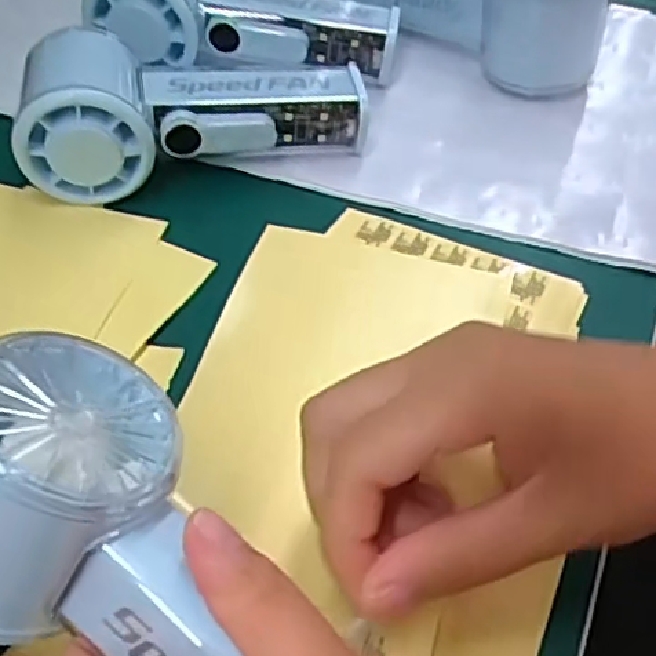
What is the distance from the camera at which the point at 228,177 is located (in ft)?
1.227

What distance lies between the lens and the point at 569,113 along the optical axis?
0.398m

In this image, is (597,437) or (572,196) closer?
(597,437)

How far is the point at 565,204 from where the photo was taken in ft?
1.178

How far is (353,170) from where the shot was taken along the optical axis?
37.3 cm

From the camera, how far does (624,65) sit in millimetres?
430

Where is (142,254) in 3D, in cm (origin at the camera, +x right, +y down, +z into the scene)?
(-8.1, -3.2, 34.8)

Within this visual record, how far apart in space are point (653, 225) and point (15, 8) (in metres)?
0.375

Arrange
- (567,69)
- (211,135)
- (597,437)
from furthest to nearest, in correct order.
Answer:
(567,69)
(211,135)
(597,437)

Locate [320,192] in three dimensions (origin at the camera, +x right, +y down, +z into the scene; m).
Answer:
(-0.004, -0.062, 0.367)

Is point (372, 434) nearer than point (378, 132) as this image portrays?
Yes

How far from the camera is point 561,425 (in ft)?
0.657

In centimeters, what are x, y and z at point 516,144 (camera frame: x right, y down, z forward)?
(8.9, -8.7, 38.4)

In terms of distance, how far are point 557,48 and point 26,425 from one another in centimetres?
31.1

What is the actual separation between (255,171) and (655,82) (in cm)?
21.6

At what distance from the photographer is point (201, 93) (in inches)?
14.00

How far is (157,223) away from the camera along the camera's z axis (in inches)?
13.91

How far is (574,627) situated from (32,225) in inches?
10.83

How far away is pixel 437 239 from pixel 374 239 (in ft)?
0.088

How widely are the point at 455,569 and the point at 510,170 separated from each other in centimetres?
22.0

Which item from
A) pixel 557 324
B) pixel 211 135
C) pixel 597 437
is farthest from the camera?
pixel 211 135

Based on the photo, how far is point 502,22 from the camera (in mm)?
388

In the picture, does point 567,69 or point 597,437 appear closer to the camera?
point 597,437
